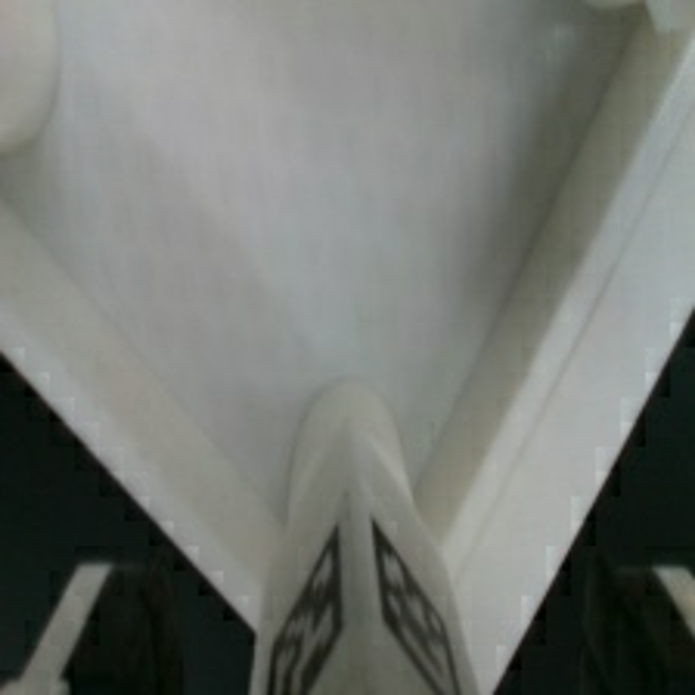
How far is the point at (305, 634) from where the picture was taken (mm)? Leave out the unit.
Answer:
81
How far is the point at (609, 442) from where the picture was taken (mm)? Leave out the unit.
Answer:
124
How far is the point at (234, 327) from where the picture was taken (mm)? Leave out the unit.
Answer:
142
